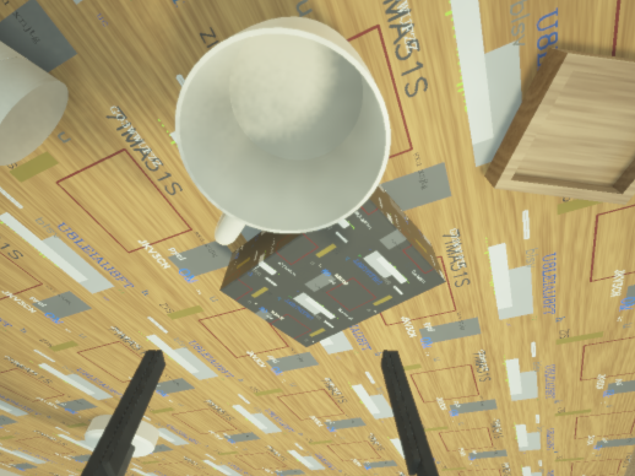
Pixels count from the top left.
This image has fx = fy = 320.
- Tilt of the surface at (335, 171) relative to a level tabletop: 87 degrees
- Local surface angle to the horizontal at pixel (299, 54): 0 degrees
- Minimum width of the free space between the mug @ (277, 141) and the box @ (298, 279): 11 millimetres
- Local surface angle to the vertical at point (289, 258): 90 degrees
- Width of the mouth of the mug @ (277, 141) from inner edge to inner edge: 71 millimetres
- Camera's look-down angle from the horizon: 50 degrees
